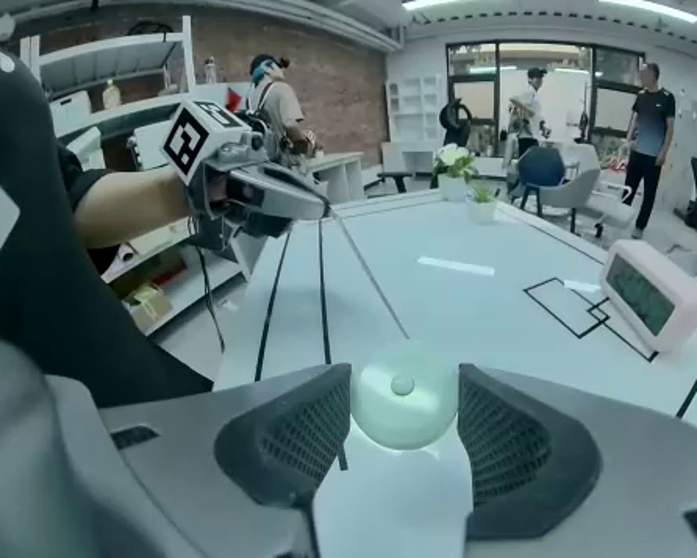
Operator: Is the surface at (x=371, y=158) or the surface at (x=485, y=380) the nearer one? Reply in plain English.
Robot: Checking the surface at (x=371, y=158) against the surface at (x=485, y=380), the one with less depth is the surface at (x=485, y=380).
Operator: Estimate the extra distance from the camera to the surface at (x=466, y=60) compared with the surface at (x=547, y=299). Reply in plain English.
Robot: The depth of the surface at (x=466, y=60) exceeds that of the surface at (x=547, y=299) by 2523 millimeters.
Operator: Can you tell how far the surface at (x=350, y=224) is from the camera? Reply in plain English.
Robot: By my estimate, the surface at (x=350, y=224) is 541 millimeters from the camera.
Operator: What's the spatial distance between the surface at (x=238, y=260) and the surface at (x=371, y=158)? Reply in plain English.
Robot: The distance of the surface at (x=238, y=260) from the surface at (x=371, y=158) is about 3054 millimeters.
